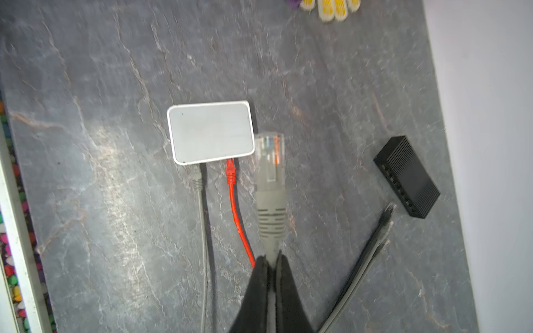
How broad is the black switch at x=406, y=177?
Measured across, the black switch at x=406, y=177 comes to 0.071 meters.
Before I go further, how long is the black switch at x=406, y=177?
At full length, the black switch at x=406, y=177 measures close to 0.146 meters.
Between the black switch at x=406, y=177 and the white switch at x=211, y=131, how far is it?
The Euclidean distance from the white switch at x=211, y=131 to the black switch at x=406, y=177 measures 0.345 meters.
